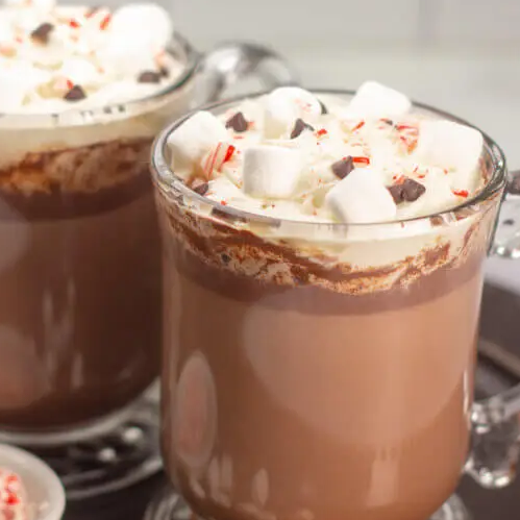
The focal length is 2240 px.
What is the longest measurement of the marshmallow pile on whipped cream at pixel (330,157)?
6.7 cm

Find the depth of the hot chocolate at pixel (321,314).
46.8 cm

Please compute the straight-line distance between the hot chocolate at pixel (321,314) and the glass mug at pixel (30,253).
9.1 cm

